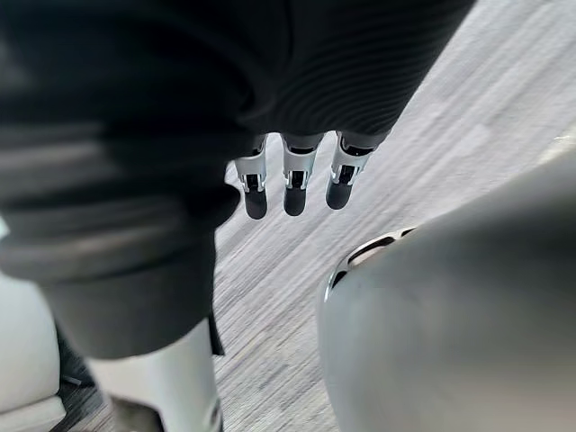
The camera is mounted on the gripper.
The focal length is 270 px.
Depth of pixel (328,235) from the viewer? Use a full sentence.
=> Relative to the camera, pixel (328,235) sits at a depth of 60.8 cm.
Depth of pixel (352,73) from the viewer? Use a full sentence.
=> Relative to the camera, pixel (352,73) sits at a depth of 6.0 cm.
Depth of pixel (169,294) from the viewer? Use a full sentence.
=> Relative to the camera, pixel (169,294) sits at a depth of 5.8 cm.
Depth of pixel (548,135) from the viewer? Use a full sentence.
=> Relative to the camera, pixel (548,135) sits at a depth of 47.1 cm.
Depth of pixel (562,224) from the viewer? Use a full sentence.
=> Relative to the camera, pixel (562,224) sits at a depth of 10.8 cm.
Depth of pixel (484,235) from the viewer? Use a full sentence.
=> Relative to the camera, pixel (484,235) sits at a depth of 12.3 cm.
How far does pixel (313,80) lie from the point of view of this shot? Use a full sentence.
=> Seen from the camera, pixel (313,80) lies at a depth of 6.1 cm.
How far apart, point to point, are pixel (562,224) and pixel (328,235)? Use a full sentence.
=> The distance separating pixel (562,224) and pixel (328,235) is roughly 50.0 cm.
